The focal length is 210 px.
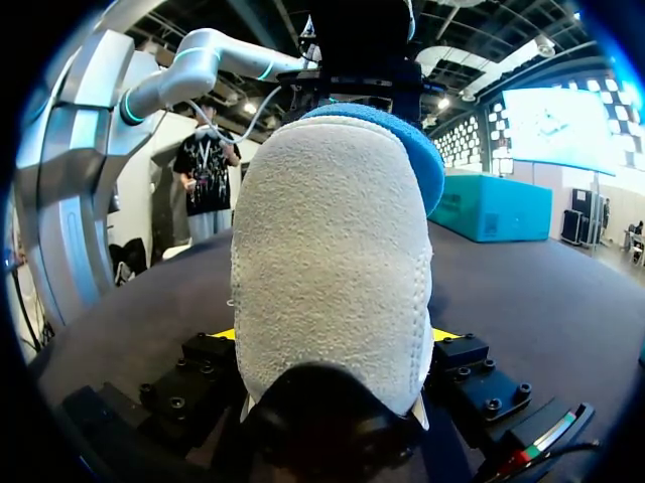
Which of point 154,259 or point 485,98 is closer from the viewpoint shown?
point 154,259

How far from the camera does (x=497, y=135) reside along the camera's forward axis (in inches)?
148.88

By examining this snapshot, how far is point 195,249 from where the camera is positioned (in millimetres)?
395

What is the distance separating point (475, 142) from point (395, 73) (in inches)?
258.53

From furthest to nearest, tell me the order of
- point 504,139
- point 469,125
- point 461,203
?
point 469,125 > point 504,139 > point 461,203

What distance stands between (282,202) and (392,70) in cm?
14.5

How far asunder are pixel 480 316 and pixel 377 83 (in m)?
0.216

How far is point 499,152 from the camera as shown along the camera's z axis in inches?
153.04

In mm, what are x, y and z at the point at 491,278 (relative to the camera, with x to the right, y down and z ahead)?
(202, 40, 222)

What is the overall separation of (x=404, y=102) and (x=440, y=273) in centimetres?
20.8

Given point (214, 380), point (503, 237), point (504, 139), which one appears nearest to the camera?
point (214, 380)

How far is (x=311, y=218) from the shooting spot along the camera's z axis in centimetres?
5.5

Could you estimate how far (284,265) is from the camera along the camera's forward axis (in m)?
0.054

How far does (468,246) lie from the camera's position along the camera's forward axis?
0.354 metres

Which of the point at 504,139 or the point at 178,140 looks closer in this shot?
the point at 178,140

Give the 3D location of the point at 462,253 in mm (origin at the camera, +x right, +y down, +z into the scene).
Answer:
(215, 10, 319)

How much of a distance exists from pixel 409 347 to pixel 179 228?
2.895m

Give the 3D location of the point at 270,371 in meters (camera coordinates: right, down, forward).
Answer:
(-0.018, 0.035, 0.050)

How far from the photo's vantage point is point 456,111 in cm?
466.0

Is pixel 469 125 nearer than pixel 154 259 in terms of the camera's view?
No

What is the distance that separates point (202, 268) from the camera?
291 millimetres

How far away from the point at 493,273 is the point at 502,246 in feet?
0.561

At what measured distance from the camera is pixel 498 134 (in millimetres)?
3733
